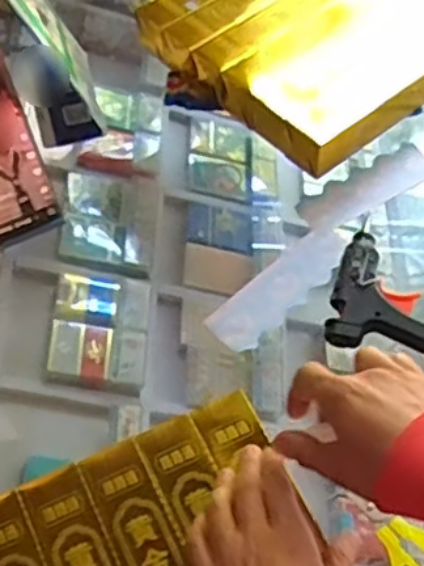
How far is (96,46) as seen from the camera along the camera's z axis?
3.140ft

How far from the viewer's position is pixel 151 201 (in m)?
0.835

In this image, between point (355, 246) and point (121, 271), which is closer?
point (355, 246)

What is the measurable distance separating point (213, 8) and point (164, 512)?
0.498 m

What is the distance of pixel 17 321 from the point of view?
737 mm

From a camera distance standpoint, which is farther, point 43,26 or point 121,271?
point 121,271

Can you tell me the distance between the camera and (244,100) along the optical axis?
73.3 cm

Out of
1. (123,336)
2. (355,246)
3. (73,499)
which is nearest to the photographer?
(73,499)

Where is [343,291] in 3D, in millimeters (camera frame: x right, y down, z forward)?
(105, 7, 623)

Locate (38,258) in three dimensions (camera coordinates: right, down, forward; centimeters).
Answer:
(-16.7, -2.2, 77.1)

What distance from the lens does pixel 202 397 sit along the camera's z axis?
0.735 m

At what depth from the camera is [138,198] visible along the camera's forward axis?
0.829 meters

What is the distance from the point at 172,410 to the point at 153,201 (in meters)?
0.233

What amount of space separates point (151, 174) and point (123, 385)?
9.96 inches

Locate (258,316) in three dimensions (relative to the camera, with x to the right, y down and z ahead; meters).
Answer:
(0.038, 0.028, 0.632)

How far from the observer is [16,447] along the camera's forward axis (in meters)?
0.666

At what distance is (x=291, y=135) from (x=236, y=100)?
7.2 cm

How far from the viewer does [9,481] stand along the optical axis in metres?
0.646

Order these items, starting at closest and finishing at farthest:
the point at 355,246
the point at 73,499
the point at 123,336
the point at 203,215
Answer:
the point at 73,499, the point at 355,246, the point at 123,336, the point at 203,215

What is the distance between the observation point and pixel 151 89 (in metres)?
0.912

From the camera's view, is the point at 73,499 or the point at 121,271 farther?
the point at 121,271

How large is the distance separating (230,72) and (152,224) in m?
0.175

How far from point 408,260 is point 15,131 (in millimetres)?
473
